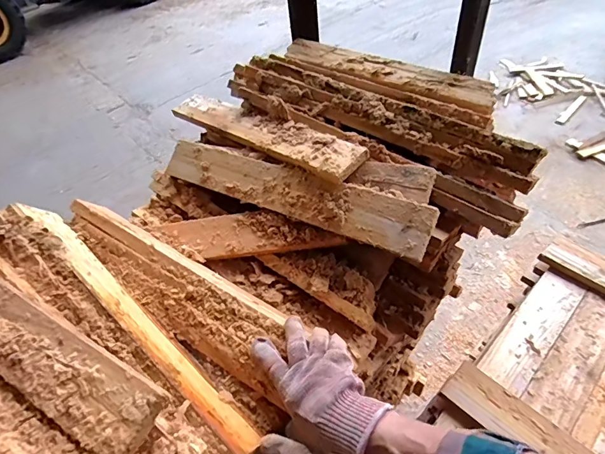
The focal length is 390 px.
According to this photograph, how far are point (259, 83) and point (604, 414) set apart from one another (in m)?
0.786

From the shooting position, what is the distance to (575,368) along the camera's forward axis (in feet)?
2.073

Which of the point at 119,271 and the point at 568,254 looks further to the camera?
the point at 568,254

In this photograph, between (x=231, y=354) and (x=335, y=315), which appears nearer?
(x=231, y=354)

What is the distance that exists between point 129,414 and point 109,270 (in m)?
0.271

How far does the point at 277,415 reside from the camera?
18.52 inches

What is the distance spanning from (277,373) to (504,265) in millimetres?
2324

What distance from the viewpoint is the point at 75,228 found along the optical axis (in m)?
0.620

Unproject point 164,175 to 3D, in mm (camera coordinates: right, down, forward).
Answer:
(-269, -100, 761)

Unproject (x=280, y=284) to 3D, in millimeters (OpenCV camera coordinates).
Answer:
(-35, 91, 615)

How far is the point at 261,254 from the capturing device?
0.629 m

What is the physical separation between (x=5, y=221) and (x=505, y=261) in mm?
2518

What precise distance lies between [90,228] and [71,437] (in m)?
0.338

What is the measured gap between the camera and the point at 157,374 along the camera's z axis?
43.4cm

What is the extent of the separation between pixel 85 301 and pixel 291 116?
16.95 inches

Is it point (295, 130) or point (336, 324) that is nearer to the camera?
point (336, 324)

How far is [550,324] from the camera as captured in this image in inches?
27.02

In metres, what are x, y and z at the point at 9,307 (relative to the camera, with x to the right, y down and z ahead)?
(-0.337, 0.092, 0.450)

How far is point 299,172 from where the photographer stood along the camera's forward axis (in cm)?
61.7

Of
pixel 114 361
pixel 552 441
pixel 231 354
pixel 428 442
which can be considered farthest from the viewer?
pixel 552 441

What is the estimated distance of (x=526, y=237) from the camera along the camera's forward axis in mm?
2558

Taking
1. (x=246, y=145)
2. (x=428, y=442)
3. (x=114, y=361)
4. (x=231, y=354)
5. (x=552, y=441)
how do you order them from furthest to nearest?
(x=246, y=145), (x=552, y=441), (x=231, y=354), (x=114, y=361), (x=428, y=442)

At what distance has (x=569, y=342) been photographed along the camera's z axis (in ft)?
2.171
